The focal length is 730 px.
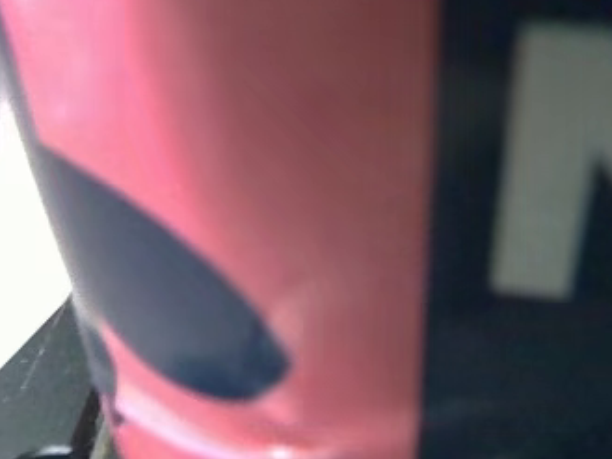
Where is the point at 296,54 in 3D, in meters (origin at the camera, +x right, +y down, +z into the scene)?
(-0.001, -0.011, 0.046)

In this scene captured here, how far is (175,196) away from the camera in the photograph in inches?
2.16

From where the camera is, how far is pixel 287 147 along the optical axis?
0.050 m

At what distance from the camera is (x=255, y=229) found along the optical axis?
5.4 cm

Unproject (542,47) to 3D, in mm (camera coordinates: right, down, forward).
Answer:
(15, -11, 43)

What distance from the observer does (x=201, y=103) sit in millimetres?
50

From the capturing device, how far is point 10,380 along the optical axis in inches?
2.77

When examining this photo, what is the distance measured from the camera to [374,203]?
0.051 m

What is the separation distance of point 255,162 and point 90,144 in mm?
14

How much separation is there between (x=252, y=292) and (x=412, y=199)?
0.61 inches

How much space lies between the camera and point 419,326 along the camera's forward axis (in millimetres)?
54

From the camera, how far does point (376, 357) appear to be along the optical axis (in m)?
0.057

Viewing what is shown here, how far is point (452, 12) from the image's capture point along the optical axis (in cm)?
4.3

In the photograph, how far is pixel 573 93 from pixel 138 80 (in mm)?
29

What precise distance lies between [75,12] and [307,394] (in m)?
0.034

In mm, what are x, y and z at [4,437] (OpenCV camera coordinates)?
(-25, 17, 66)
